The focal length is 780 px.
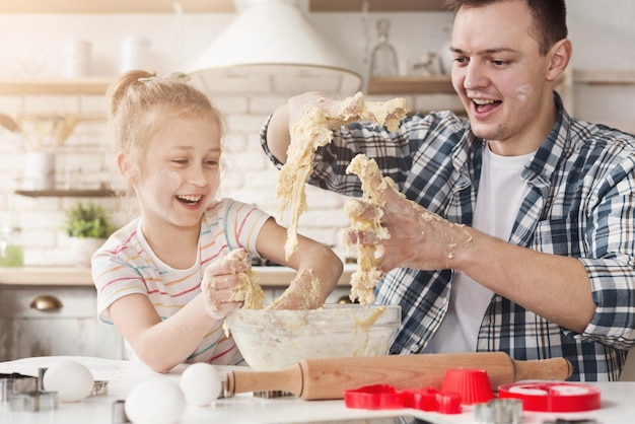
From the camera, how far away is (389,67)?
138 inches

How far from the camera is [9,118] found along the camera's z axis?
364cm

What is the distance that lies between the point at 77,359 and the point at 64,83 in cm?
248

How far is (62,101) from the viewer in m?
3.71

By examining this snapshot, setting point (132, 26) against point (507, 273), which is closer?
point (507, 273)

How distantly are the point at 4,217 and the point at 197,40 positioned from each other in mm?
1238

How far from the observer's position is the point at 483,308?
1.61m

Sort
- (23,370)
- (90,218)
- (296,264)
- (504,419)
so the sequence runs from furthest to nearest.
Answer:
(90,218), (296,264), (23,370), (504,419)

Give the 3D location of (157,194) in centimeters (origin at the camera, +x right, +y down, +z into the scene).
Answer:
(-31, -3, 153)

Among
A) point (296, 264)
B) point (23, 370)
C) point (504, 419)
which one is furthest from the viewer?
point (296, 264)

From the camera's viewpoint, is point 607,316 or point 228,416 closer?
point 228,416

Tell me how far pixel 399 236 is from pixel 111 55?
2.90 m

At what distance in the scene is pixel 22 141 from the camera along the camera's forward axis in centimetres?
369

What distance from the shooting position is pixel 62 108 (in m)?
3.71

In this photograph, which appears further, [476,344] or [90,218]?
[90,218]

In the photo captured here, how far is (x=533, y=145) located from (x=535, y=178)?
0.53ft

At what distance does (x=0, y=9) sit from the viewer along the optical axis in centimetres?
371

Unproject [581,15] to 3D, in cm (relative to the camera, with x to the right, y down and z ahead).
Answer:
(124, -92, 365)

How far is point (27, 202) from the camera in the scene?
3676mm

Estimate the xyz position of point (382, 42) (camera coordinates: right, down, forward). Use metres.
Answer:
(0.30, -0.77, 3.53)

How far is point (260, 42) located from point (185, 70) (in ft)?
2.60

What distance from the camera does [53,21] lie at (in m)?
3.76

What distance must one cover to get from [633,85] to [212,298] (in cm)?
305
